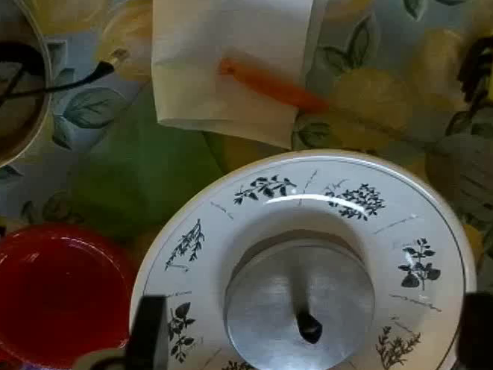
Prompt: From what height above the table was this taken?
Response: about 0.499 m

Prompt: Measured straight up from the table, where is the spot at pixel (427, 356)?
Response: about 0.041 m

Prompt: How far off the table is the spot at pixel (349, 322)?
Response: about 0.033 m

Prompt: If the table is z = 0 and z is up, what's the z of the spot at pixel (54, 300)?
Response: about 0.000 m

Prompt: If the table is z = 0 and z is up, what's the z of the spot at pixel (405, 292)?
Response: about 0.015 m

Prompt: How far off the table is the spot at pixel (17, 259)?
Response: about 0.037 m

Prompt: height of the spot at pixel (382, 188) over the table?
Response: about 0.045 m

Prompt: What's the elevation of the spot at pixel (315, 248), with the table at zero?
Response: about 0.035 m

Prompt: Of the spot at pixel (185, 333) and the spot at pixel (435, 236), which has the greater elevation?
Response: the spot at pixel (435, 236)

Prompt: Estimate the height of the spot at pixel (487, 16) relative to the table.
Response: about 0.000 m

